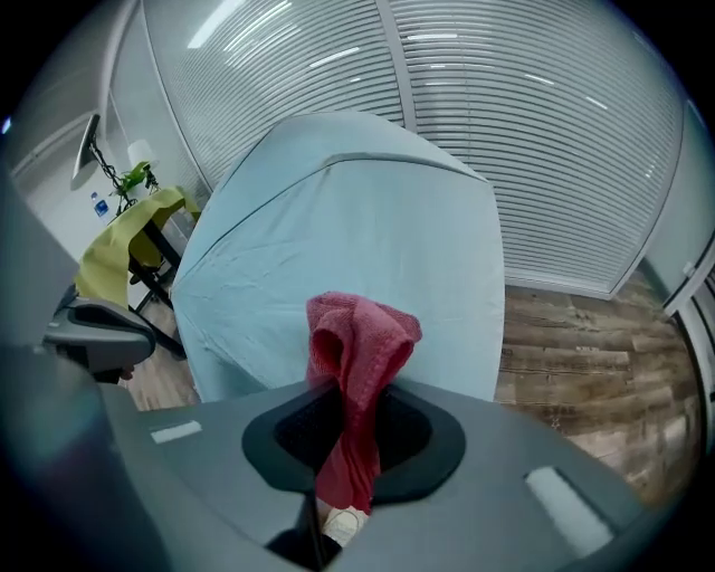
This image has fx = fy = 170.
real distance the spot at pixel <416, 249> to the spot at pixel <278, 249> (centimetres) = 11
range to the spot at pixel <447, 314> (centimetres) = 14
the spot at pixel <229, 250> z-depth (centimetres) = 16
farther of the spot at pixel <349, 372> and the spot at pixel <278, 249> = spot at pixel <278, 249>
farthest of the spot at pixel <320, 171> and the spot at pixel <221, 387> = spot at pixel <221, 387>
distance from camera to the spot at pixel <416, 249> (centimetres) = 13
